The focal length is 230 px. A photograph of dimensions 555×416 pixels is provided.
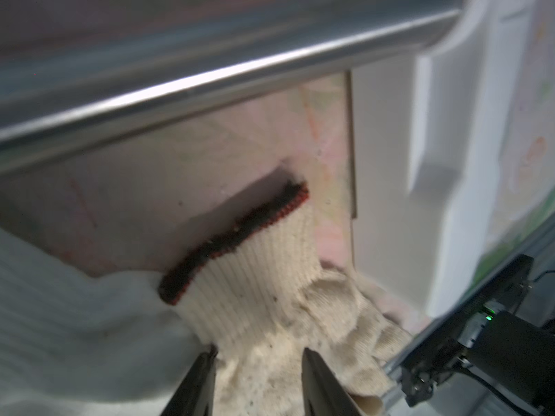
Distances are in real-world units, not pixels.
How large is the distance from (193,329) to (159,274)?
2.6cm

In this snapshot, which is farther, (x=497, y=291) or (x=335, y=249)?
(x=497, y=291)

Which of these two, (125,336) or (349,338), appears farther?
(349,338)

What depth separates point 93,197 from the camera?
0.205 feet

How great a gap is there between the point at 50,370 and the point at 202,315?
0.050 meters

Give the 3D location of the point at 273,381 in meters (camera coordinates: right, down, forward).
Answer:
(-0.002, 0.085, 0.117)

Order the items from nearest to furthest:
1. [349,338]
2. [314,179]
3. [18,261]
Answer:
[18,261]
[314,179]
[349,338]

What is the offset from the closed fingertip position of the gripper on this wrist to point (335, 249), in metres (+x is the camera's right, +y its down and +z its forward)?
(0.038, -0.036, 0.031)

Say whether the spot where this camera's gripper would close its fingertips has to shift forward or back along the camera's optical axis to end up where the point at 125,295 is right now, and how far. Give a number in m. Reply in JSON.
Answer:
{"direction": "back", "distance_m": 0.017}

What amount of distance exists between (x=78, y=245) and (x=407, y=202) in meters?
0.109

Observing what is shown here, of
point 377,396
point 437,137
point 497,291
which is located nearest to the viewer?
point 437,137

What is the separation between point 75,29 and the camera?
0.053 m

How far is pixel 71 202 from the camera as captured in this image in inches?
2.36

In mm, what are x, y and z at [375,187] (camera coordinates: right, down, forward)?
(39, -7, 98)

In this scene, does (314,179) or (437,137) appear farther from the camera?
(314,179)

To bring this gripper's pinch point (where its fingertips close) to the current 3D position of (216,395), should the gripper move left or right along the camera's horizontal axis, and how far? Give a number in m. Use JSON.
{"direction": "left", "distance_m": 0.020}

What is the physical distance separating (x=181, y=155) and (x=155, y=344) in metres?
0.067

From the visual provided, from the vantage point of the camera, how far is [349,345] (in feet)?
0.480

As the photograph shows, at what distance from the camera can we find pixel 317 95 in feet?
0.292

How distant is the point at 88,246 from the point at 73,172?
21 millimetres

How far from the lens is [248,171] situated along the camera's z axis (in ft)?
0.280

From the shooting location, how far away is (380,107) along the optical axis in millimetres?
84

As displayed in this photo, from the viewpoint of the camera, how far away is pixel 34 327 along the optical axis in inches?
2.44

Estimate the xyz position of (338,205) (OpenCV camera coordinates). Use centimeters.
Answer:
(2.8, -0.1, 11.3)

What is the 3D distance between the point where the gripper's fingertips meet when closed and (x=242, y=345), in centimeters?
1.1

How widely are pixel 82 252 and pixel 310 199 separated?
0.278 ft

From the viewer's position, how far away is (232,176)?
0.272ft
